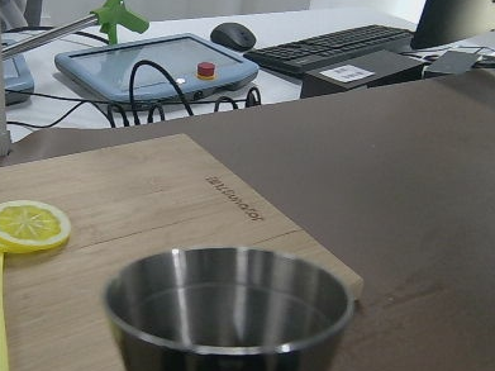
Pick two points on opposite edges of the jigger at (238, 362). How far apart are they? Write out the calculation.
Physical size: about 4.2 cm
Opposite edges: (123, 362), (329, 362)
Size in pixels = 329 - 123 = 206 px
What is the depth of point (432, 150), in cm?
61.0
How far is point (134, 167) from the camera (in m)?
0.50
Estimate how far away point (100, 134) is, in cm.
57.7
